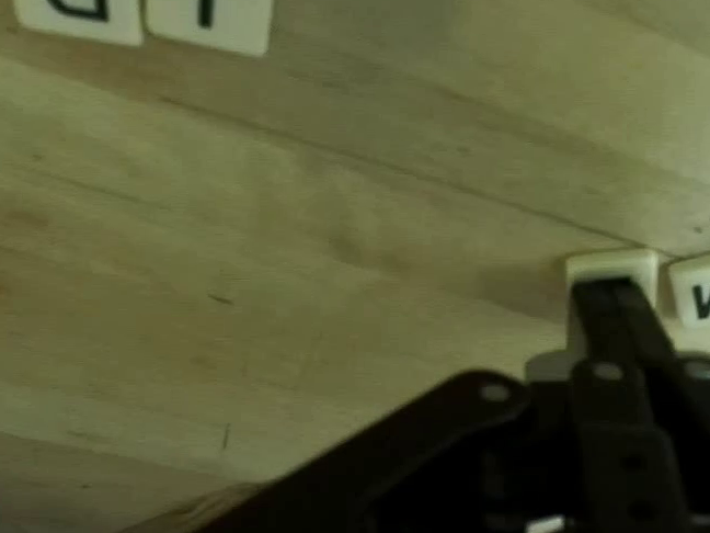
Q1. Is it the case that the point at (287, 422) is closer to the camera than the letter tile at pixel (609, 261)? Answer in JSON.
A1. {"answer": false}

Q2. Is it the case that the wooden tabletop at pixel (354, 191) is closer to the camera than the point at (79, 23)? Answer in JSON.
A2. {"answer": false}

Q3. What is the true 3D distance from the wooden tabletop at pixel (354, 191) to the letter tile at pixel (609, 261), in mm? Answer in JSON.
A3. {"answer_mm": 55}

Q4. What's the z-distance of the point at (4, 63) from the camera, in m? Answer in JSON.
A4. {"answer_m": 0.143}

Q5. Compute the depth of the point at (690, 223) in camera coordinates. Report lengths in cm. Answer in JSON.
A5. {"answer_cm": 15.3}

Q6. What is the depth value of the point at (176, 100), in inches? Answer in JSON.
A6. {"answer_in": 5.7}

